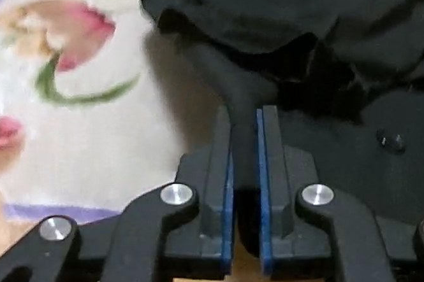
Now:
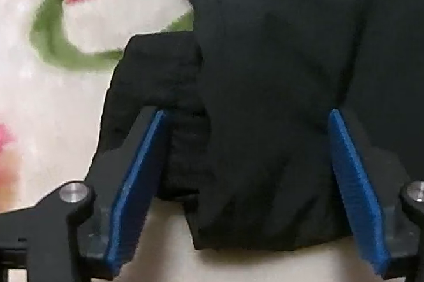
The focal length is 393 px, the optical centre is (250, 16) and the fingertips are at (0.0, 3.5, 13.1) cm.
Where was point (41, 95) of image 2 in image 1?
[41, 112]
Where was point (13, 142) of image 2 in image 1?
[23, 129]
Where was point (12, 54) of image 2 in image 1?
[24, 91]
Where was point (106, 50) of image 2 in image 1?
[76, 97]
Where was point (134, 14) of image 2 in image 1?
[94, 81]
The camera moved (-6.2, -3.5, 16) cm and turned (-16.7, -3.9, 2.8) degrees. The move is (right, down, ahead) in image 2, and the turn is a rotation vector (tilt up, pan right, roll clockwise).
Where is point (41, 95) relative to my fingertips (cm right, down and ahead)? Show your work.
Same point in image 1: (41, 112)
Lens distortion: too large to triangulate
Depth ~ 15.8 cm
Right of the camera ~ -9.5 cm
Down from the camera ~ 3.6 cm
From the fingertips = (right, down, depth) - fingertips = (-9.5, 3.6, 15.8) - (0.0, 3.5, 13.1) = (-9.5, 0.1, 2.7) cm
Between the fingers? no
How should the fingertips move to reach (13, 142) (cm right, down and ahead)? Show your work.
Same point in image 1: (23, 129)
Lens distortion: too large to triangulate
Depth ~ 13.6 cm
Right of the camera ~ -9.9 cm
Down from the camera ~ 5.3 cm
From the fingertips = (right, down, depth) - fingertips = (-9.9, 5.3, 13.6) - (0.0, 3.5, 13.1) = (-9.9, 1.8, 0.5) cm
Between the fingers? no
